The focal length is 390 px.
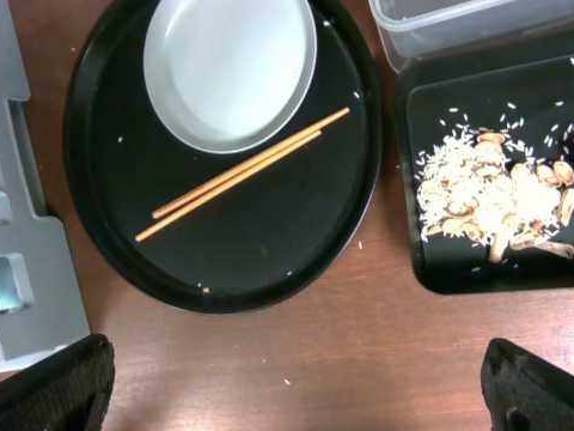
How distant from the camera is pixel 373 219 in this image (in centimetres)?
36.2

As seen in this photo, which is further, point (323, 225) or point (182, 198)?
point (182, 198)

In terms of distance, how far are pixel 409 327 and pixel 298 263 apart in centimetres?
12.1

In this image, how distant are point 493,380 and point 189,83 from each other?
0.399 m

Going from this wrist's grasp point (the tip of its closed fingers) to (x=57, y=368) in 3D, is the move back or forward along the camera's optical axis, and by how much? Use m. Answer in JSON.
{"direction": "back", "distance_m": 0.019}

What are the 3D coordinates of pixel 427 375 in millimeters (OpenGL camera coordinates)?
(130, -148, -356)

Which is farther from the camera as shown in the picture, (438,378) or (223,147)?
(223,147)

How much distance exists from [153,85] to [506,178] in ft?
1.169

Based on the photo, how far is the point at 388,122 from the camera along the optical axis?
35.2 centimetres

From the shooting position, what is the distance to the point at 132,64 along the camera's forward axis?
0.437 m

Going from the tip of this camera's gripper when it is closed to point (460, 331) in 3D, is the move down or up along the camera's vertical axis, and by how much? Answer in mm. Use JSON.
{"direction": "down", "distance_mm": 69}

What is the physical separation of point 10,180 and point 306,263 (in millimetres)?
349

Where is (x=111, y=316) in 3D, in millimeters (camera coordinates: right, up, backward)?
(-212, -123, -475)

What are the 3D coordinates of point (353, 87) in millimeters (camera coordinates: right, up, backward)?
(62, 118, -357)

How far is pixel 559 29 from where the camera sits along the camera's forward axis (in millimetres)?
298

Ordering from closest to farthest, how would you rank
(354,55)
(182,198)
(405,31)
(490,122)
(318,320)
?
(405,31) < (490,122) < (354,55) < (318,320) < (182,198)

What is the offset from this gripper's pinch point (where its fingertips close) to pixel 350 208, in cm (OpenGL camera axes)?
(5.9, 4.1, -27.2)

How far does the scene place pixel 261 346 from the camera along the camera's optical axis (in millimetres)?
410

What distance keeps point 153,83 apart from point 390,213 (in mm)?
282

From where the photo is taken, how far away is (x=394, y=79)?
34.8 cm

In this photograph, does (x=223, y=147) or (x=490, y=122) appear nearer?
(x=490, y=122)

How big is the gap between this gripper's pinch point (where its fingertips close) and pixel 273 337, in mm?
324

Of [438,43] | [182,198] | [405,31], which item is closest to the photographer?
[405,31]

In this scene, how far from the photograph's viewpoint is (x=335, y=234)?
0.373 m

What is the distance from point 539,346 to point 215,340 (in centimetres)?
31.3

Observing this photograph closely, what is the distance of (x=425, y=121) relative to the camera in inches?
13.36

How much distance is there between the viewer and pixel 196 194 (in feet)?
1.378
